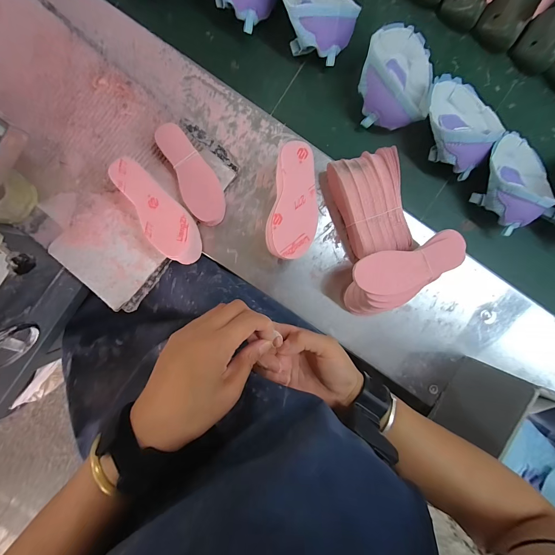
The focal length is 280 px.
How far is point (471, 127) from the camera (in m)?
0.400
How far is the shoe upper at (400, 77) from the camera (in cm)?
42.5
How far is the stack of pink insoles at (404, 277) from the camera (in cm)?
41.4
